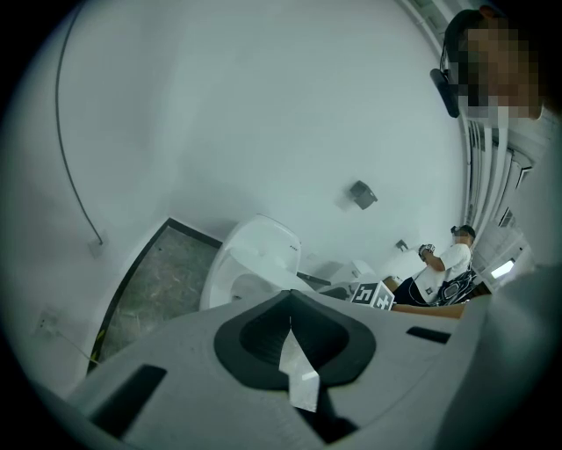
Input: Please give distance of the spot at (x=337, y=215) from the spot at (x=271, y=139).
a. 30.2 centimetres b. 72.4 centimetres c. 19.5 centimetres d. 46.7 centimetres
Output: b
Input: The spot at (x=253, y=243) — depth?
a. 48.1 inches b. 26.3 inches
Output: b
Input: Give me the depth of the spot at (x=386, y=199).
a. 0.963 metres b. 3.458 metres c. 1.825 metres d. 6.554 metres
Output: a
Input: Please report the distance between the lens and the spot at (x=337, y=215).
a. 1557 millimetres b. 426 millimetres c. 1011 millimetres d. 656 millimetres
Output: c
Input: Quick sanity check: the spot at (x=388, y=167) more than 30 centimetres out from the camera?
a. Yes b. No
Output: a
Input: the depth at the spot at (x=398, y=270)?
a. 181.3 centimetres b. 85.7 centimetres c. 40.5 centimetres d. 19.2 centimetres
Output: a
